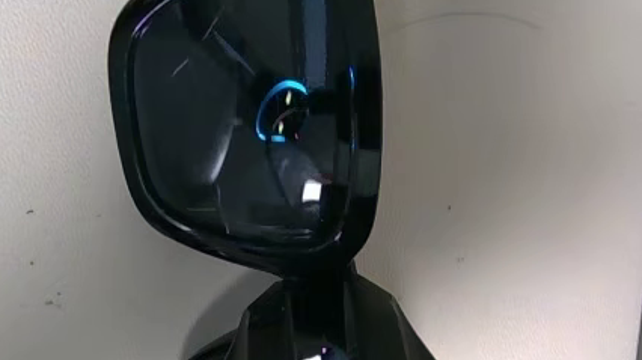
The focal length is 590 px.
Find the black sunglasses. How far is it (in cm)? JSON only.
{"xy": [240, 136], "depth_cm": 12.2}
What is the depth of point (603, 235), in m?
0.16
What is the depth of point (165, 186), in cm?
12.7
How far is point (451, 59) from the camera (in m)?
0.14
